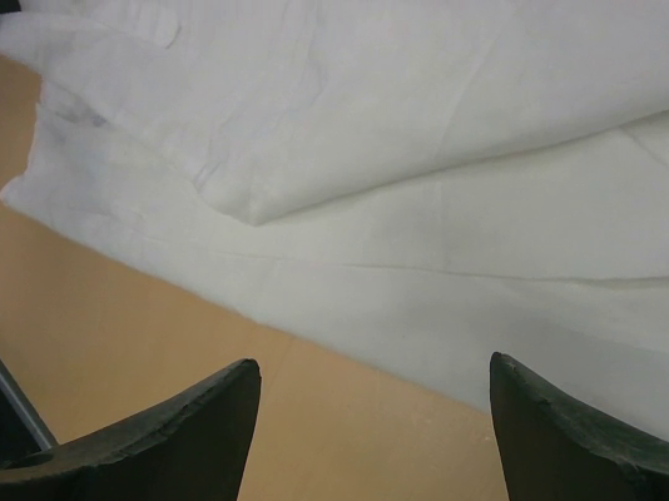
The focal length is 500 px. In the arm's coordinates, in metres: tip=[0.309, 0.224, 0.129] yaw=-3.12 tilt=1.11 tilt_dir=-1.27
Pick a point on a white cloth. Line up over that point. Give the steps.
White cloth: pixel (615, 257)
Spot straight below the gripper: (476, 374)
Offset right in the picture ≈ 0.063 m
Offset up in the picture ≈ 0.047 m
Picture right, in the arm's axes = (cos(yaw), sin(yaw)) = (cos(-3.12), sin(-3.12)) = (-1.000, -0.022)
Picture up, in the arm's axes = (-sin(yaw), cos(yaw)) = (0.022, -1.000)
Move = offset right × picture right + offset up × picture up = 0.063 × (-1.000, -0.022) + 0.047 × (0.022, -1.000) = (-0.062, -0.048) m
Goal = tip + move = (0.309, 0.224) + (-0.062, -0.048) = (0.247, 0.176) m
Length of the move = √((-0.062)² + (-0.048)²) = 0.078 m
Lined up already (within 0.02 m)? 0.078 ≥ 0.02, so no
